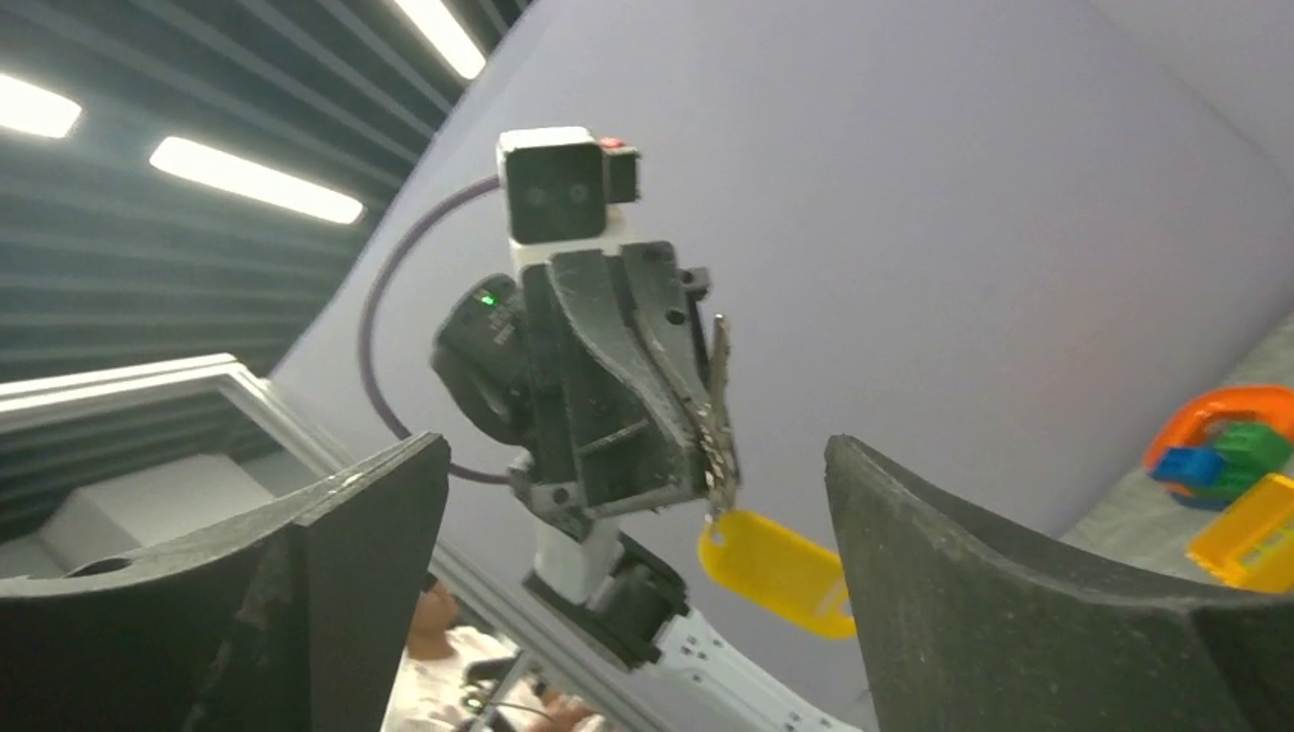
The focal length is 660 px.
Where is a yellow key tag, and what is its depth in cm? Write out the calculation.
Location: (762, 560)
Edge pixels: (766, 607), (802, 537)
Span in pixels = √((802 − 766)² + (607 − 537)²) = 79 px
True span ≈ 2.1 cm
Depth = focal length × true span / span in pixels = 660 × 2.1 / 79 = 17.5 cm
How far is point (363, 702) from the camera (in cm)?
10.8
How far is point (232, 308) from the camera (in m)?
2.988
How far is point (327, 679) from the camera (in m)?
0.096
